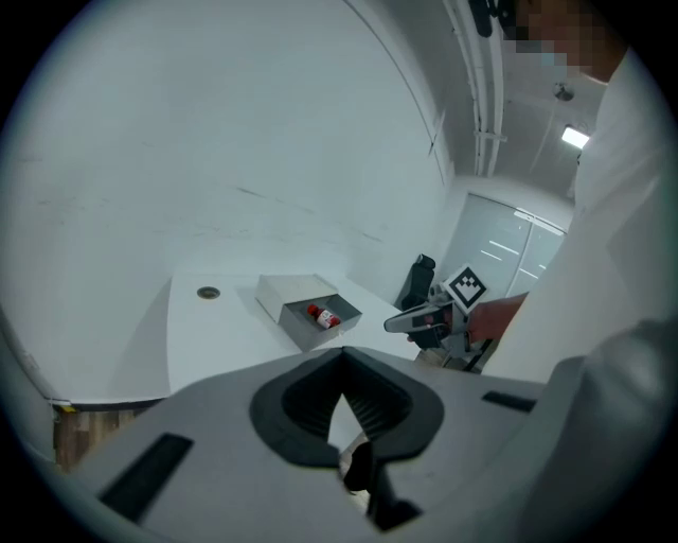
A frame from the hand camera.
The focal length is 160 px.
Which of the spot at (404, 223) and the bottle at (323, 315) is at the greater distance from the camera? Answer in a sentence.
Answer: The spot at (404, 223) is the more distant one.
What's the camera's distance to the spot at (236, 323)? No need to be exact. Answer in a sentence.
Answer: The camera is 34 centimeters from the spot at (236, 323).
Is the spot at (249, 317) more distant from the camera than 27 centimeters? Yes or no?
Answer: yes
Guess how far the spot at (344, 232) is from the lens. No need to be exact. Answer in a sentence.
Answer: It's about 83 centimeters away.
